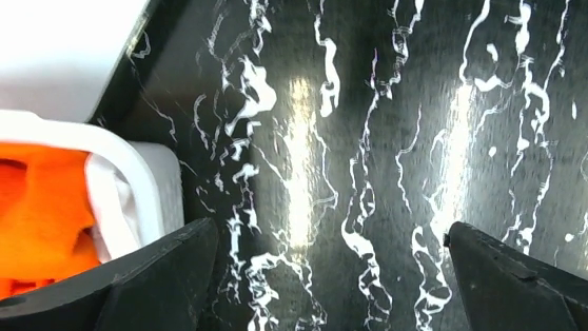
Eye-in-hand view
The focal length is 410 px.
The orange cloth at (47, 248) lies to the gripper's left.
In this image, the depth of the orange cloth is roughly 20.3 cm.
